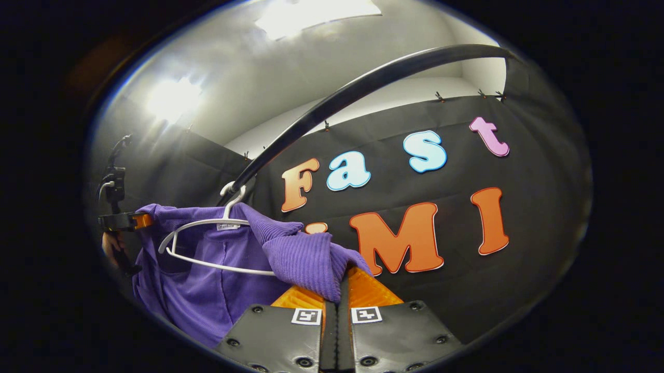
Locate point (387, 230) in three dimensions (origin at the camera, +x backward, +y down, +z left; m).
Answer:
(-0.638, 0.184, -0.220)

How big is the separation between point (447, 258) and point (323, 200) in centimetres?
67.5

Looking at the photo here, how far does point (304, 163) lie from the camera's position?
1.104m

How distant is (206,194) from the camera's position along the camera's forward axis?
956 mm

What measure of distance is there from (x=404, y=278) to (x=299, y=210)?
2.278 ft

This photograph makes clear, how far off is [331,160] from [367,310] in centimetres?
97.3

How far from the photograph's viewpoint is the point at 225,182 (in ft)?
3.659

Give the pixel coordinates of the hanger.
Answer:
(207, 244)

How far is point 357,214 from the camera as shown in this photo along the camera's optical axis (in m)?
0.747

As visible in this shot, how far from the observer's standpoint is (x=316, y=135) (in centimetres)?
119.0

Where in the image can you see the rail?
(357, 87)

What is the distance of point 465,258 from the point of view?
41.0 centimetres

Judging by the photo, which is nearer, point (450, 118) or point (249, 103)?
point (450, 118)

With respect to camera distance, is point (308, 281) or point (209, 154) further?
point (209, 154)

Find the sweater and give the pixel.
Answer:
[306, 259]

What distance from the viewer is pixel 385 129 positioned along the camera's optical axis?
34.82 inches

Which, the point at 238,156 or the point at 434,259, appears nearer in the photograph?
the point at 434,259

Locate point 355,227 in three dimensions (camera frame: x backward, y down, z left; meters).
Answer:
(-0.721, 0.188, -0.099)

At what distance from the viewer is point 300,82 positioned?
1670 mm

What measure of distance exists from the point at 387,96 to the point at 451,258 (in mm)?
1654
